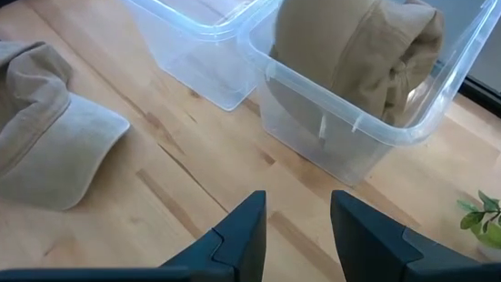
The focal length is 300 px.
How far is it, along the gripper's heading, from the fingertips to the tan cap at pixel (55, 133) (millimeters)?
218
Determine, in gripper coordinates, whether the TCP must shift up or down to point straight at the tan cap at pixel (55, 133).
down
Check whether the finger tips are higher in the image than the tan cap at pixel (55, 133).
no
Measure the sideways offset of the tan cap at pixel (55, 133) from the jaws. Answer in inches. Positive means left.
10.2
